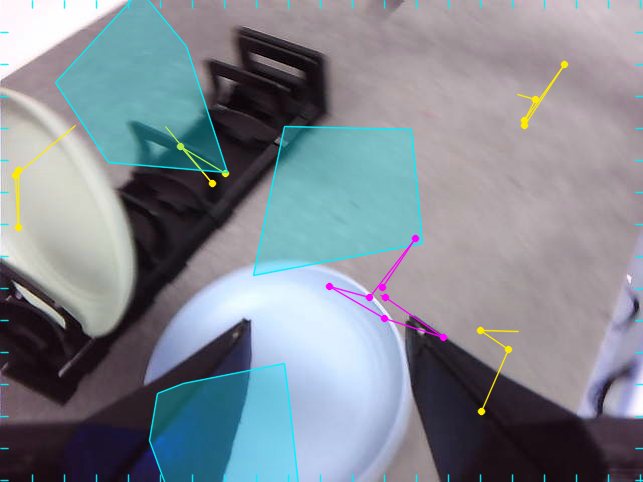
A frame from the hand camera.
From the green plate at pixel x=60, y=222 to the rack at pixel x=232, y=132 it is 8.3 inches.
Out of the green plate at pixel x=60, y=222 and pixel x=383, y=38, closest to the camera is the green plate at pixel x=60, y=222.
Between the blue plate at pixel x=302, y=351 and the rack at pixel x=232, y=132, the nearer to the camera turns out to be the blue plate.
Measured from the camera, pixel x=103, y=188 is 12.1 inches away.
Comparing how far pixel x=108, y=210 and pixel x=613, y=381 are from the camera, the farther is pixel x=613, y=381.
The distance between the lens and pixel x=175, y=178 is 18.3 inches.
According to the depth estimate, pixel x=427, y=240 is 17.1 inches from the camera.
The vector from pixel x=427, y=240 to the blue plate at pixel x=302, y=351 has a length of 6.2 inches.
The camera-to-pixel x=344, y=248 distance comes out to 17.2 inches.
